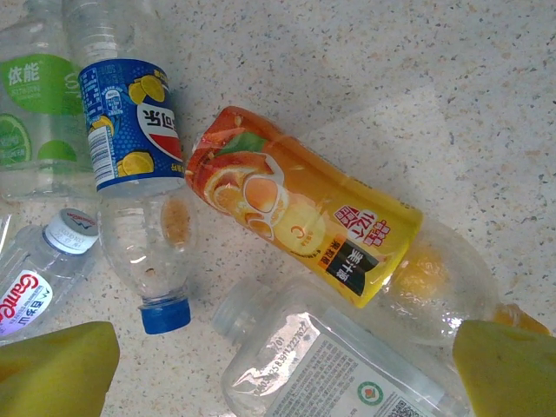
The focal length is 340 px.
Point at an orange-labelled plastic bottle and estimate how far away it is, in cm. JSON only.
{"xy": [304, 228], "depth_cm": 17.3}
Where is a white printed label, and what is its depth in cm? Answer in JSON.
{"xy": [321, 369], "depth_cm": 17.6}
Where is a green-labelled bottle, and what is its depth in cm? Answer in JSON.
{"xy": [35, 108], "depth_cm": 22.4}
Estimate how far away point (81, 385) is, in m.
0.08
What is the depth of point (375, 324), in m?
0.18
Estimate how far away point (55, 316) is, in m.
0.28
